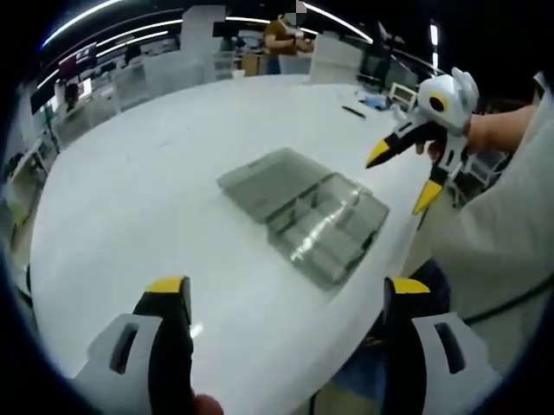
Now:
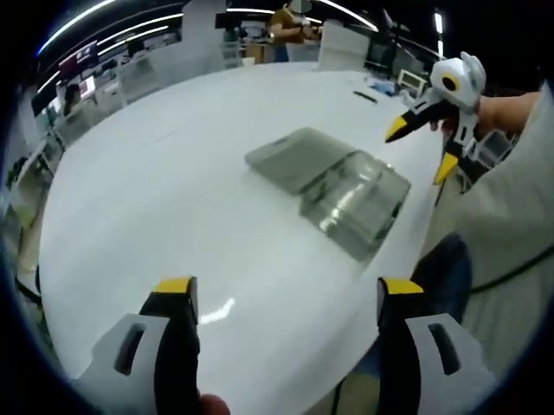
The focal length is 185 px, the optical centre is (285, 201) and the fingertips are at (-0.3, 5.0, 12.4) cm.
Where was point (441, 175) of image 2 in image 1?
[421, 203]
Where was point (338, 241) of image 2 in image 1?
[305, 272]
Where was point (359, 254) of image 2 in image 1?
[325, 286]
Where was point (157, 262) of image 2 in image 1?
[136, 276]
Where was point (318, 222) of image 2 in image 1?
[285, 251]
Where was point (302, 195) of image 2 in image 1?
[268, 224]
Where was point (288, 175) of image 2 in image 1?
[260, 200]
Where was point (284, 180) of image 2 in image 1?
[255, 205]
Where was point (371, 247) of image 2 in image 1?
[335, 282]
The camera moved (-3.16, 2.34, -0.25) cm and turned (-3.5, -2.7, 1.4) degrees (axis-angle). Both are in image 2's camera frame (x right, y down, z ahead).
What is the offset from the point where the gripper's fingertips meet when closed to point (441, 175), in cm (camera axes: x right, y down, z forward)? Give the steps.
In image 1: (421, 203)
Lens distortion: too large to triangulate
Depth by eye ~ 19.0 cm
Right of the camera ~ 22.2 cm
Down from the camera ~ -3.8 cm
Offset = (right, down, depth) - fingertips = (22.2, -3.8, 19.0) - (-0.3, 5.0, 12.4) = (22.5, -8.8, 6.6) cm
If I closed now, would that point be between the fingertips? no
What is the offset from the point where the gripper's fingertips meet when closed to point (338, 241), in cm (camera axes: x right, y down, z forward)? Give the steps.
In image 1: (305, 272)
Lens distortion: too large to triangulate
Depth by eye ~ 23.0 cm
Right of the camera ~ 7.0 cm
Down from the camera ~ 5.2 cm
Offset = (right, down, depth) - fingertips = (7.0, 5.2, 23.0) - (-0.3, 5.0, 12.4) = (7.3, 0.2, 10.6) cm
If I closed now, would that point be between the fingertips? no
